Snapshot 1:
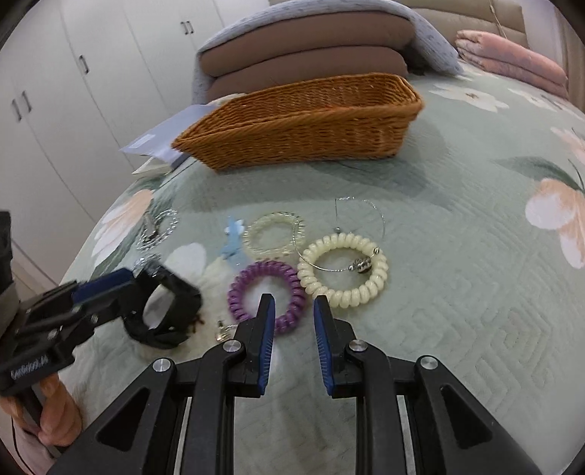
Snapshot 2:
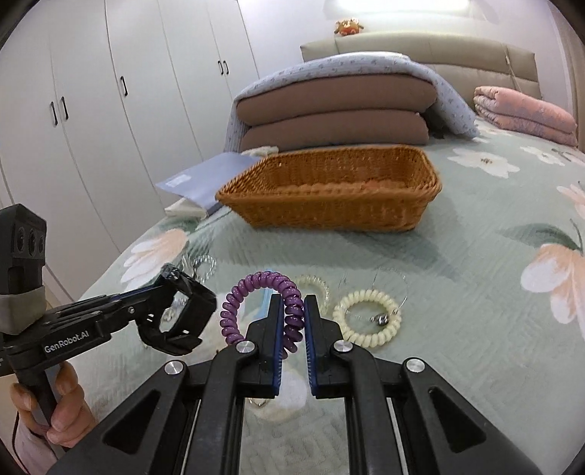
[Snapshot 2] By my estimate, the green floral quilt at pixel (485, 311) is fourteen centimetres from the camera.
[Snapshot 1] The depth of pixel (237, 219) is twenty-one centimetres.
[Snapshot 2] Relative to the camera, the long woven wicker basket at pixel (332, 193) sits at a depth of twenty-three centimetres.
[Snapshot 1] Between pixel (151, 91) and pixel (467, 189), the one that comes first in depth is pixel (467, 189).
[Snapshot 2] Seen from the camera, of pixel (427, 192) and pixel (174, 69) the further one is pixel (174, 69).
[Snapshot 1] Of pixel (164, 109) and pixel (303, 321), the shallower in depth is pixel (303, 321).
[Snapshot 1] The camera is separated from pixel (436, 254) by thirteen centimetres.
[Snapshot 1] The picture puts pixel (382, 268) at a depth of thirteen centimetres.
